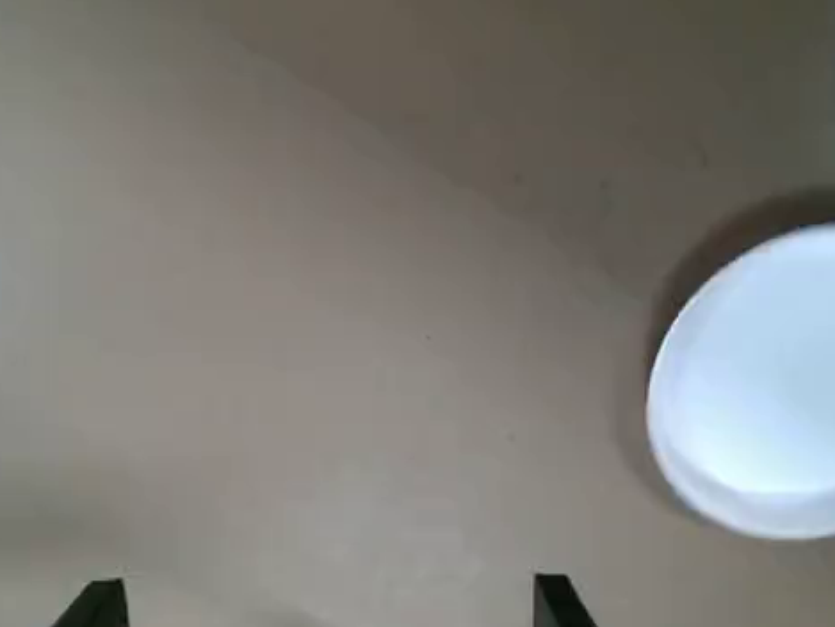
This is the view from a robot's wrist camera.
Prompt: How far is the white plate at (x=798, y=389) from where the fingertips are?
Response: Approximately 35.3 cm.

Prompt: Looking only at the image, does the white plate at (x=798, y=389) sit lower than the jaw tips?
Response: No.

